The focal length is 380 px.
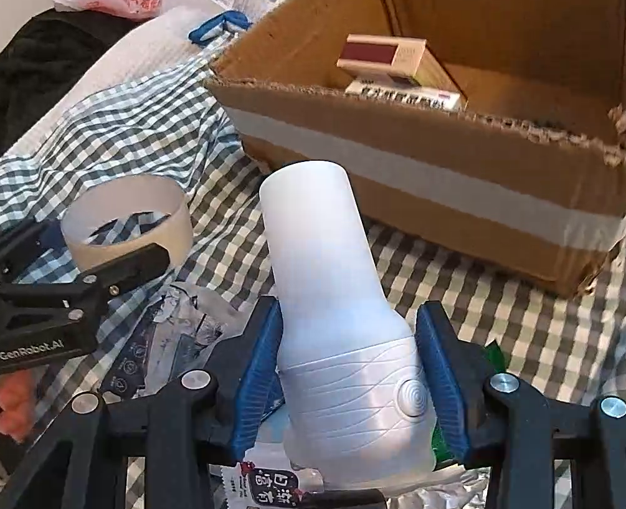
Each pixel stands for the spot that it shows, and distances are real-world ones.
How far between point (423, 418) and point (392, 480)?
21mm

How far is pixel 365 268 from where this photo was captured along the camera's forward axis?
120 millimetres

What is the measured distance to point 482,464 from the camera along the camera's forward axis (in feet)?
0.213

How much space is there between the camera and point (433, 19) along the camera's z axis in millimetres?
313

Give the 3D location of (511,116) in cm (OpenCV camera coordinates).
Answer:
(17.6, -12.0, 29.3)

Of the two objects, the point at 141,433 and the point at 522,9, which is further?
the point at 522,9

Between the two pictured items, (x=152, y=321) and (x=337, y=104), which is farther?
(x=152, y=321)

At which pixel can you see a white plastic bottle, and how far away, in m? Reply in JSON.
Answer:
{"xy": [332, 289], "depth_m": 0.115}

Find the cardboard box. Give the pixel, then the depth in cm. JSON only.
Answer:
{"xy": [445, 164], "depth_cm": 17.0}

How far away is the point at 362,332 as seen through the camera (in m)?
0.104

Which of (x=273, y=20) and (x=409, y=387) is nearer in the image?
(x=409, y=387)

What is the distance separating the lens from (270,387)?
95 mm

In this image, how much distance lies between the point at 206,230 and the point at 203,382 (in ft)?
0.880

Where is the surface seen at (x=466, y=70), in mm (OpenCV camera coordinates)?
(155, -185, 336)

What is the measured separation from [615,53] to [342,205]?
0.299 metres

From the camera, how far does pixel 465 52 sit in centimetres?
32.5

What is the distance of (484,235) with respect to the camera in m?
0.199

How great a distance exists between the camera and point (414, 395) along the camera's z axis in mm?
97

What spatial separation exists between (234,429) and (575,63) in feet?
1.210
